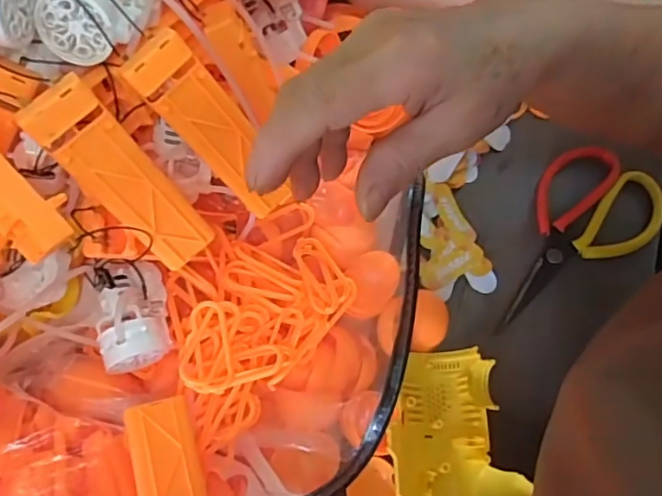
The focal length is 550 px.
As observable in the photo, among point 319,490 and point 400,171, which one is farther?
point 319,490

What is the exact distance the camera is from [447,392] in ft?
1.237

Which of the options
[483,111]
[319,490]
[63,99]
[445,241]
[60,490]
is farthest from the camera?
[445,241]

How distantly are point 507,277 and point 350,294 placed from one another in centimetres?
13.5

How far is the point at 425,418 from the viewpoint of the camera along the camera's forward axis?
1.211 ft

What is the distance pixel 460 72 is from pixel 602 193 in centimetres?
27.6

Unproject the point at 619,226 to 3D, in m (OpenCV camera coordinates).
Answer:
(0.224, -0.017, 0.430)

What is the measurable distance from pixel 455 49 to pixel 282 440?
23.5cm

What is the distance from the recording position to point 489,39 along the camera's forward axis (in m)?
0.215

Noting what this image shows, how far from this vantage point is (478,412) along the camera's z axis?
0.356 meters

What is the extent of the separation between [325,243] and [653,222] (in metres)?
0.260

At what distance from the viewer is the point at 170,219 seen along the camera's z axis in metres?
0.291

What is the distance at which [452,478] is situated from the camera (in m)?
0.349

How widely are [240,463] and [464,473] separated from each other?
141 mm

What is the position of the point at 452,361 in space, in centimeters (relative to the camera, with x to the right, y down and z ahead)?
(8.4, 7.8, 38.1)

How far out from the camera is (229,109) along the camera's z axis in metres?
0.283

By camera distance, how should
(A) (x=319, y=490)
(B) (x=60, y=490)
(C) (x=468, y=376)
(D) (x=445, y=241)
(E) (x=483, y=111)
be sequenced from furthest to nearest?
1. (D) (x=445, y=241)
2. (C) (x=468, y=376)
3. (A) (x=319, y=490)
4. (B) (x=60, y=490)
5. (E) (x=483, y=111)

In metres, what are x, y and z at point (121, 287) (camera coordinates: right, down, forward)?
(-0.123, 0.023, 0.325)

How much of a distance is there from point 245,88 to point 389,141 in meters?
0.124

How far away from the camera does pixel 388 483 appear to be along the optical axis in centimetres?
35.1

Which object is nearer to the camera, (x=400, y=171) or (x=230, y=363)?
(x=400, y=171)

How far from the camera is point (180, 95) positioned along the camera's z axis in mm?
267
